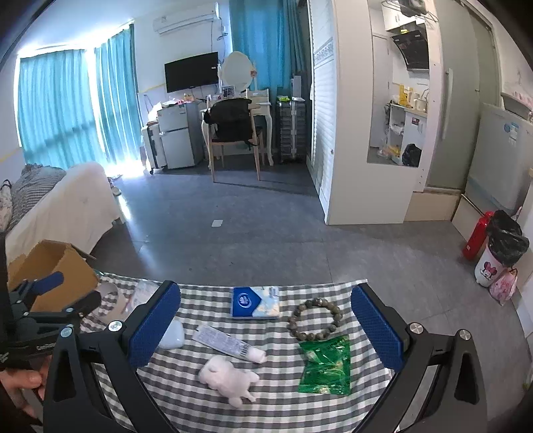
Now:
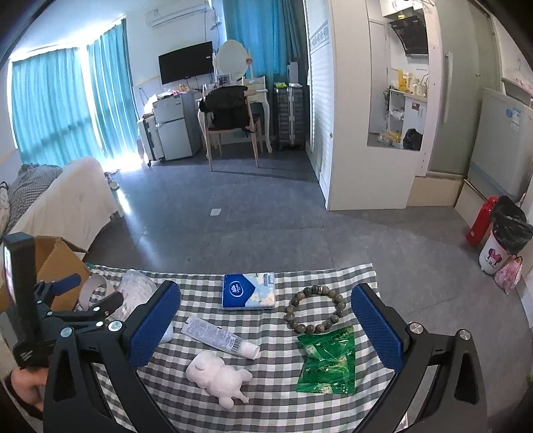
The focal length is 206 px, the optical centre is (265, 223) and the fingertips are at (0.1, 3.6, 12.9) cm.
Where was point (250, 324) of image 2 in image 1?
[256, 332]
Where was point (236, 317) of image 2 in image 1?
[243, 326]
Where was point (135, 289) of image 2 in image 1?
[146, 297]
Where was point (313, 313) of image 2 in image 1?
[313, 323]
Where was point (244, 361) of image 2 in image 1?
[251, 365]
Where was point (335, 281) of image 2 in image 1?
[333, 295]
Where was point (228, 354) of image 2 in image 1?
[237, 358]
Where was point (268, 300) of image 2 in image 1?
[273, 311]
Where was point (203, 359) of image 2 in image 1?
[215, 363]
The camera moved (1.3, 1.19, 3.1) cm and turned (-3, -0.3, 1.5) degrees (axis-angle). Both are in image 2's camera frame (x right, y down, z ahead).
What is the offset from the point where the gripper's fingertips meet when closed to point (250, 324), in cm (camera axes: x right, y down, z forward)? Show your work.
Same point in image 1: (256, 332)
Lens distortion: too large to triangulate
Depth ≈ 25.5 cm
Right of the camera ≈ -2.1 cm
Down from the camera ≈ 13.7 cm
Offset = (right, down, depth) − fingertips = (-2.1, 13.7, 25.5) − (0.1, 3.6, 12.9) = (-2.2, 10.1, 12.6) cm
Would the fingertips close on that exact spot? no
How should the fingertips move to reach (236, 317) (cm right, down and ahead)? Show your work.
Same point in image 1: (243, 326)
Lens distortion: too large to triangulate
Depth ≈ 26.4 cm
Right of the camera ≈ -4.2 cm
Down from the camera ≈ 13.2 cm
Offset = (right, down, depth) − fingertips = (-4.2, 13.2, 26.4) − (0.1, 3.6, 12.9) = (-4.3, 9.6, 13.5) cm
Would the fingertips close on that exact spot? no
